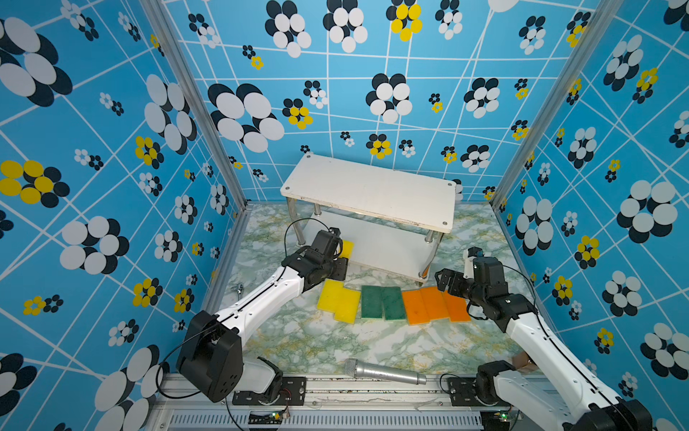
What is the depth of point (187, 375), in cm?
43.5
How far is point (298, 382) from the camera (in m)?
0.769
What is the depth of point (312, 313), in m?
0.903
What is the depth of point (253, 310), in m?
0.476
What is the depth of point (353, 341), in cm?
84.6
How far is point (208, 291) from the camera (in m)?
1.008
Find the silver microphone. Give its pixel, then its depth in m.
(353, 367), 0.758 m
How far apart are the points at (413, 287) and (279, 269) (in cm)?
56.2
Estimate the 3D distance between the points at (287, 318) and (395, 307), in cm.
36.6
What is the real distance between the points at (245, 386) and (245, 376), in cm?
3.8
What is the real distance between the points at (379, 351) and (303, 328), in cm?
25.9
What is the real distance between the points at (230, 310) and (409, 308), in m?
0.609
